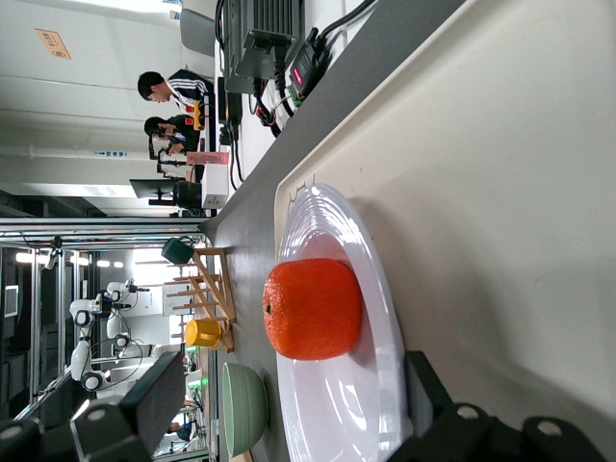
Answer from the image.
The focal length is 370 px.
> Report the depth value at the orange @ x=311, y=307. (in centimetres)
Close to 22.0 centimetres.
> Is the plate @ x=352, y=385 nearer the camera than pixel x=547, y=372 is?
No
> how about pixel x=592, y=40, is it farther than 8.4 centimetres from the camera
Yes
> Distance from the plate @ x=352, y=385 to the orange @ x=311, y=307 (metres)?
~0.080 metres
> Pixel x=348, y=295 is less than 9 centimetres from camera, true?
No
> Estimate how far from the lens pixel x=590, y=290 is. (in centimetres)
About 11.1 centimetres from the camera.
